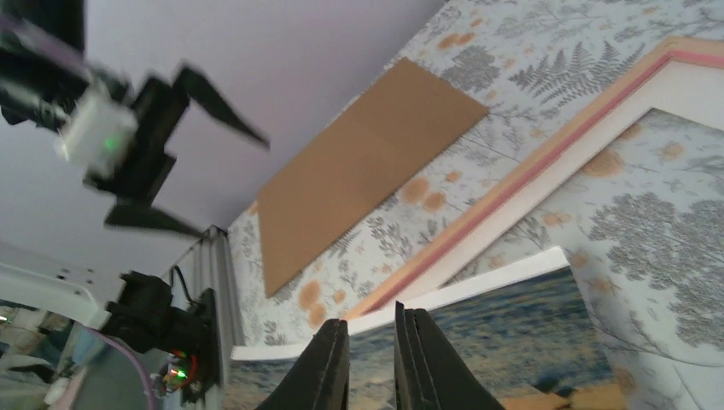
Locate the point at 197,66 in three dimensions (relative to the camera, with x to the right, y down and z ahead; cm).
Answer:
(-30.5, -26.1, 66.9)

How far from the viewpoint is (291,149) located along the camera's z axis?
2.656 ft

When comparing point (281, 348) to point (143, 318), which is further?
point (143, 318)

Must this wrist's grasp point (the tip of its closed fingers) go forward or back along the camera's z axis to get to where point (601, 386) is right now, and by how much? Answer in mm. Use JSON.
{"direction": "forward", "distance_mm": 124}

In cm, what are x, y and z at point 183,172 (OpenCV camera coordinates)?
(-37.0, -7.4, 75.2)

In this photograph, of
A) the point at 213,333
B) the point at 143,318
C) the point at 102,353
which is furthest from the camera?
the point at 102,353

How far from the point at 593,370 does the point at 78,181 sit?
0.834 metres

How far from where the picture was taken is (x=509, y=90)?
0.467 metres

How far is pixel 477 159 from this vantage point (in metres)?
0.433

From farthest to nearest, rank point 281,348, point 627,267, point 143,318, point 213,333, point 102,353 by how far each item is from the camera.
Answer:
1. point 102,353
2. point 213,333
3. point 143,318
4. point 281,348
5. point 627,267

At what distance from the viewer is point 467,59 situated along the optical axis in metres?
0.569

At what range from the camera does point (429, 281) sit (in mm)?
371

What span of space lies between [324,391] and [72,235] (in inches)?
34.71

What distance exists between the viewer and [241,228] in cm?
73.8

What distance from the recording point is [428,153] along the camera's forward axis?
490 mm

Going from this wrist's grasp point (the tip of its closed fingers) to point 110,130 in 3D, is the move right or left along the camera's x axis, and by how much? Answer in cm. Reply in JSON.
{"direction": "left", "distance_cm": 15.7}

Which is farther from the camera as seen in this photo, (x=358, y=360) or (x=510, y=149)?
(x=510, y=149)

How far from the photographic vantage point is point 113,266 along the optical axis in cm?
78.8

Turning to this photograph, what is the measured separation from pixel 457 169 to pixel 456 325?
0.670 feet

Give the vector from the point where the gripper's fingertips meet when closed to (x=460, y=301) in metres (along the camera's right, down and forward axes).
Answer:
(0.081, 0.046, 0.217)

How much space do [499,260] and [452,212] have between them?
0.087m

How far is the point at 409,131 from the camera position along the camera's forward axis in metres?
0.550

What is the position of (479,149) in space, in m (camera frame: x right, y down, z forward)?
(0.139, -0.070, 0.440)

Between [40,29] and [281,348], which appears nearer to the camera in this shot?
[40,29]

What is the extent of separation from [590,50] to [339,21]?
47.3 cm

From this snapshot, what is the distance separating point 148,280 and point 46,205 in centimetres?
35.4

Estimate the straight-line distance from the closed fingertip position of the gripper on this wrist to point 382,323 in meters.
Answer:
0.273
